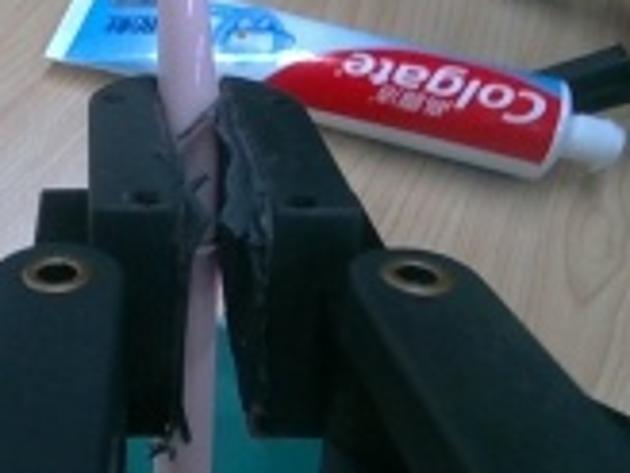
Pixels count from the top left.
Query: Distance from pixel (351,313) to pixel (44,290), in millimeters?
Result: 28mm
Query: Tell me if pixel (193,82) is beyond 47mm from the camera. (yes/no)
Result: yes
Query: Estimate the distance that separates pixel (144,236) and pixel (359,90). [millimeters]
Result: 234mm
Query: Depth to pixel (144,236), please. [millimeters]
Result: 83mm
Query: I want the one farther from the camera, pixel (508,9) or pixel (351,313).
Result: pixel (508,9)
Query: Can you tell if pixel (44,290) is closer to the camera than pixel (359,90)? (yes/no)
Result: yes
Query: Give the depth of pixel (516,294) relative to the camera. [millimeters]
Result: 312mm
